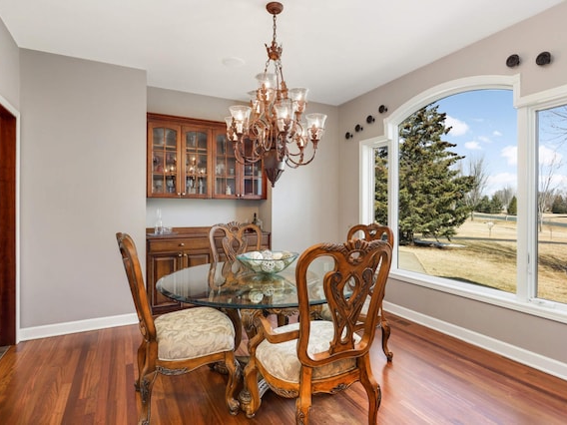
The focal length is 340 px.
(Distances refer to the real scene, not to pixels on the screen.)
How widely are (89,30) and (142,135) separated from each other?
108 centimetres

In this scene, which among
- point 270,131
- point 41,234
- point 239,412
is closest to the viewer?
point 239,412

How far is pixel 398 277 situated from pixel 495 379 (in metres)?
1.61

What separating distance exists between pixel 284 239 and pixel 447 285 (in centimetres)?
216

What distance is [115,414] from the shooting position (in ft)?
6.75

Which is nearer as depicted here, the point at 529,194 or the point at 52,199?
the point at 529,194

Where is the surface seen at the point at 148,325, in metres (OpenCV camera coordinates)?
(-0.74, 0.62, 1.89)

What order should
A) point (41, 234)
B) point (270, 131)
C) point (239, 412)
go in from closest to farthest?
1. point (239, 412)
2. point (270, 131)
3. point (41, 234)

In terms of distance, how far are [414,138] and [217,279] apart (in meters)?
2.89

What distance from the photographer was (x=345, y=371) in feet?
5.83

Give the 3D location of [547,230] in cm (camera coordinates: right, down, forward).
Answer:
(212, 15, 271)

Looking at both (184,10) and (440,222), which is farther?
(440,222)

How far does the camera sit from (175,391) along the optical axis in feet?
7.61

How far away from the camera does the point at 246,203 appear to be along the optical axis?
4.99 m

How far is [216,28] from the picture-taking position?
287cm

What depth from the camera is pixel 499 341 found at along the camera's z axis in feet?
9.44

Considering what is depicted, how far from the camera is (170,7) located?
2.59 meters

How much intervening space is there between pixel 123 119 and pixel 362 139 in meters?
2.90

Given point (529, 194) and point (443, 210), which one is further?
point (443, 210)

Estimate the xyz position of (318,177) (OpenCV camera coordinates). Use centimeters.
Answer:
(52, -52, 498)

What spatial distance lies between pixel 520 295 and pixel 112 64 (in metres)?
4.43

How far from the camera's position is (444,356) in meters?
2.82

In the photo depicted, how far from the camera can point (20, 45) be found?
3.23 meters
